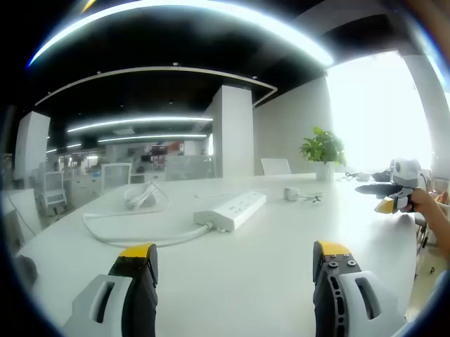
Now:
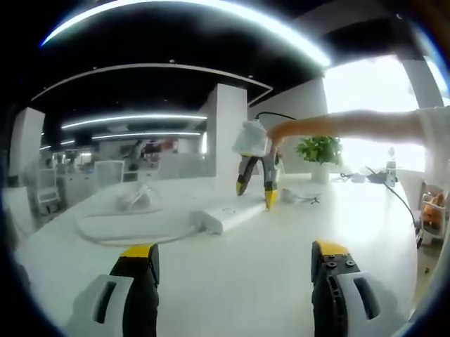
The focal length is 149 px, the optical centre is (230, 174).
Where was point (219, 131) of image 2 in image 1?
[224, 133]
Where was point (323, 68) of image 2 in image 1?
[325, 67]
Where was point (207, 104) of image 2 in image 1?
[212, 106]
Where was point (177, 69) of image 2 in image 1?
[181, 71]
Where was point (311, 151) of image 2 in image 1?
[315, 150]
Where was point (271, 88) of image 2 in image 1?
[275, 89]
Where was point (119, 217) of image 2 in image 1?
[128, 215]
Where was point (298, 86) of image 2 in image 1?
[302, 86]
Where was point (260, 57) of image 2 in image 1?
[263, 58]
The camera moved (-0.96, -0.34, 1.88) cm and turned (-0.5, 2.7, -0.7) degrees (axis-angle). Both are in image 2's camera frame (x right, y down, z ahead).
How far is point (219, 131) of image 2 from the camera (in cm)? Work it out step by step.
In image 1: (224, 133)
Lens distortion: small
Without the rotation = (224, 133) rotated by (0.5, -2.7, 0.7) degrees = (217, 131)
Disparity in x = 217 - 219 = -2 px, too small to triangulate
Depth by eye ~ 295.7 cm
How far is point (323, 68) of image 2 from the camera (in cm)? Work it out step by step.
In image 1: (325, 67)
Lens distortion: too large to triangulate
Depth by eye ~ 178.1 cm
